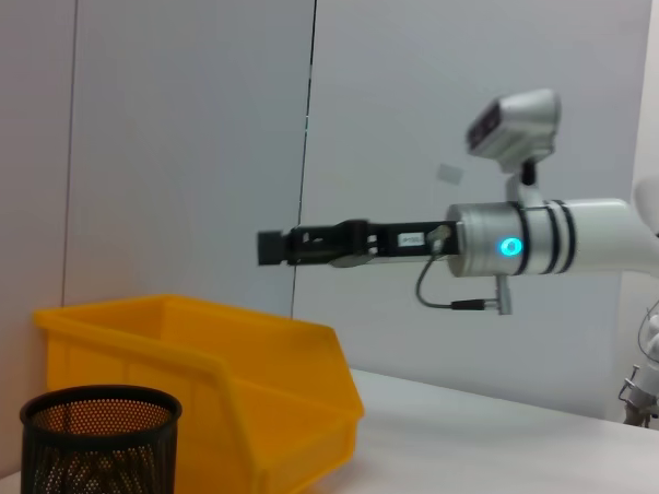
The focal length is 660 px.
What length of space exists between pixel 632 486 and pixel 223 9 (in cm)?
59.7

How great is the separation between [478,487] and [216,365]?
266 mm

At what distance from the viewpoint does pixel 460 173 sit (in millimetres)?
824

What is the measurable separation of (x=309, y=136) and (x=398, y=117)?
0.124 metres

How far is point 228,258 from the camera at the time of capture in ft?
2.481

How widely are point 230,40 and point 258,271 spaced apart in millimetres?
274

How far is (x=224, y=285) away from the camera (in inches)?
29.65

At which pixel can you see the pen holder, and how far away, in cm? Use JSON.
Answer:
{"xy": [102, 439], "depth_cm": 32.6}

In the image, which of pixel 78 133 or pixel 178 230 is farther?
pixel 178 230

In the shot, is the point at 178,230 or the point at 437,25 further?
the point at 437,25

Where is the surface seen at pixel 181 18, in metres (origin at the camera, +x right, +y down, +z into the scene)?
(-0.139, -0.217, 0.632)

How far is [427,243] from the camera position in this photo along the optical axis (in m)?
0.512

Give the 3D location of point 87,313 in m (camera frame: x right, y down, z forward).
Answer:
(-0.194, 0.053, 0.539)

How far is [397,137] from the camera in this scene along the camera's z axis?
850mm

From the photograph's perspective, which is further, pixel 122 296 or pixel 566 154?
pixel 566 154

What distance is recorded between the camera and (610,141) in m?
0.763

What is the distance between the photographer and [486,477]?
0.579m

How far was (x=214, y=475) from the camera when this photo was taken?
43.3cm

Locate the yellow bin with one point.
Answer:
(206, 352)
